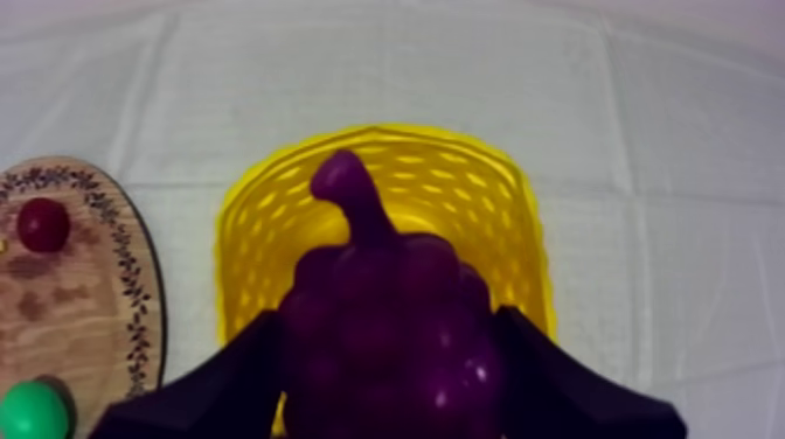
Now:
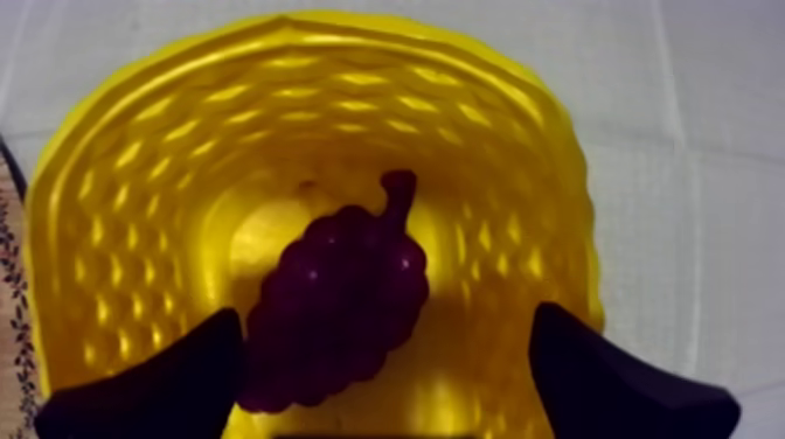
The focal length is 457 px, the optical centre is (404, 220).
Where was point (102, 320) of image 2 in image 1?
[244, 304]
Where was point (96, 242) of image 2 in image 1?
[242, 253]
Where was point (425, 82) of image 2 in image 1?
[447, 161]
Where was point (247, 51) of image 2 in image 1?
[348, 144]
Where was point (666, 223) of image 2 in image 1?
[618, 249]
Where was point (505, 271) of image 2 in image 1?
[498, 275]
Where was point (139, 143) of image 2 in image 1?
[273, 194]
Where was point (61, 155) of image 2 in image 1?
[237, 197]
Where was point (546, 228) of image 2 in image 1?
[519, 244]
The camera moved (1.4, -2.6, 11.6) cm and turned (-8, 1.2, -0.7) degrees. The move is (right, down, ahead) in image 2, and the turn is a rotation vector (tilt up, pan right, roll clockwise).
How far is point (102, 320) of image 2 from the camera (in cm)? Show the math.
Same point in image 1: (244, 304)
Lens distortion: too large to triangulate
Depth ≈ 14.2 cm
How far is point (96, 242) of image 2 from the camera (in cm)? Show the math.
Same point in image 1: (242, 253)
Lens distortion: too large to triangulate
Depth ≈ 14.3 cm
